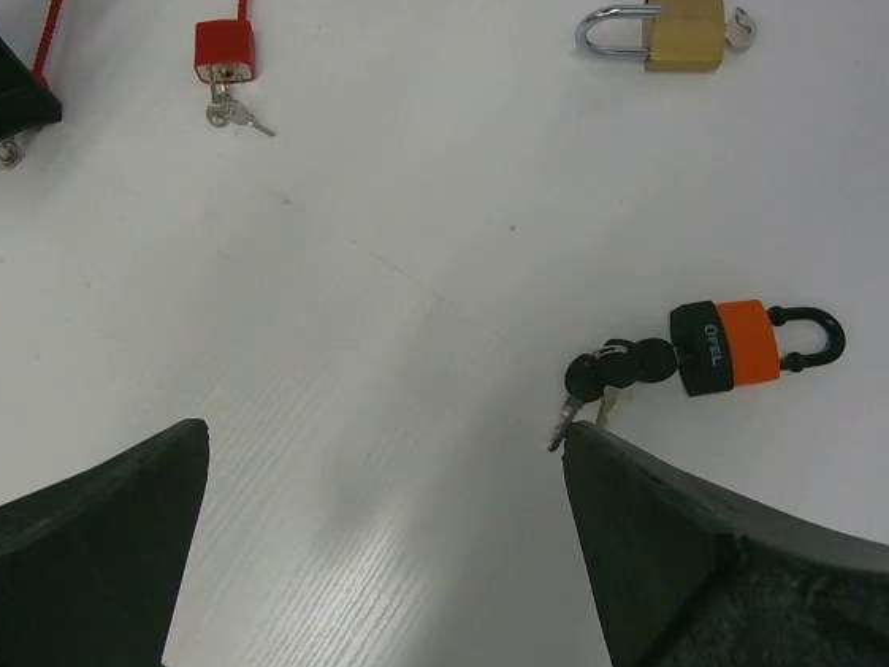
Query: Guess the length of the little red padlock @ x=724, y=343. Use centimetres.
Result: 8.6 centimetres
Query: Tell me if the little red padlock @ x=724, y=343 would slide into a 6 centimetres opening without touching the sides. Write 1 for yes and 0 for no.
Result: 1
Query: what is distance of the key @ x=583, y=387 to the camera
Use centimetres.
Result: 31.7 centimetres
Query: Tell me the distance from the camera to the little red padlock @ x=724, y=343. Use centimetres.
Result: 29.8 centimetres
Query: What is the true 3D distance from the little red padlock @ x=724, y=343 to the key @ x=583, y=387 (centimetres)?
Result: 6.9 centimetres
